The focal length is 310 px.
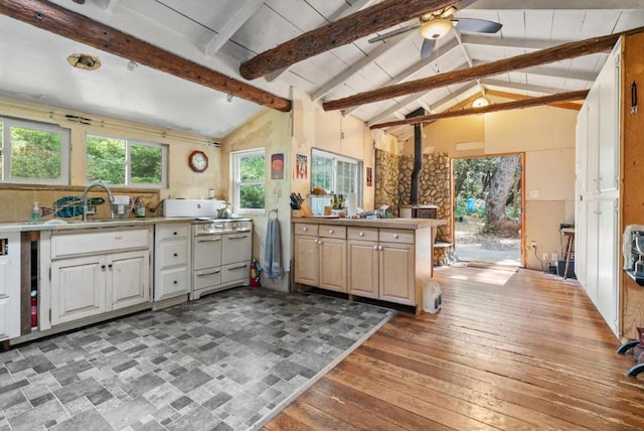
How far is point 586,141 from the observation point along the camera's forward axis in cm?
347

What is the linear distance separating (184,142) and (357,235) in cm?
266

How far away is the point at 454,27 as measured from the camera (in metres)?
2.69

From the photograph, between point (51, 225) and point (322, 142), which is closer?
point (51, 225)

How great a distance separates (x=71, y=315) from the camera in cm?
263

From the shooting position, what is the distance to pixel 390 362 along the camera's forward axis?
2188 millimetres

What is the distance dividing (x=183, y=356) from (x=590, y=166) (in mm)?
4238

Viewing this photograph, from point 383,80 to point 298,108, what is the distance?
1475 millimetres

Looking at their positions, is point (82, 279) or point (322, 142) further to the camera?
point (322, 142)

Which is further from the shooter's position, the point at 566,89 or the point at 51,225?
the point at 566,89

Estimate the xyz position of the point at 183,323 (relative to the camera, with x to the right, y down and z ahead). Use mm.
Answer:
(-1285, 1004, 2871)

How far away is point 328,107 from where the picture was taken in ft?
14.7

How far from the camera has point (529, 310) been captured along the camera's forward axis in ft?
10.8

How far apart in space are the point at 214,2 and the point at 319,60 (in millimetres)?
1436

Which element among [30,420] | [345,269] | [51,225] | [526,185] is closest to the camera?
[30,420]

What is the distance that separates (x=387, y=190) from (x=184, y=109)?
4021 mm

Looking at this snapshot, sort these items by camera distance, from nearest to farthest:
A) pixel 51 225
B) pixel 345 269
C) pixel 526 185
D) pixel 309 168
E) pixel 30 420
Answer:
pixel 30 420, pixel 51 225, pixel 345 269, pixel 309 168, pixel 526 185

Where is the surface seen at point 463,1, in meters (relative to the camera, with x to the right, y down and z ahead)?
(1.04, -1.57, 2.27)

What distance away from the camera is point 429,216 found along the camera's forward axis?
5.97 meters

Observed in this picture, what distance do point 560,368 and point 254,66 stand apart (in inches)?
143

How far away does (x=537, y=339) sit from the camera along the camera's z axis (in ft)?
8.39

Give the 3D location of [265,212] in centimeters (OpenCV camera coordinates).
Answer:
(-77, -3, 421)

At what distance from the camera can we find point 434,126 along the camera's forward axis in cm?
652
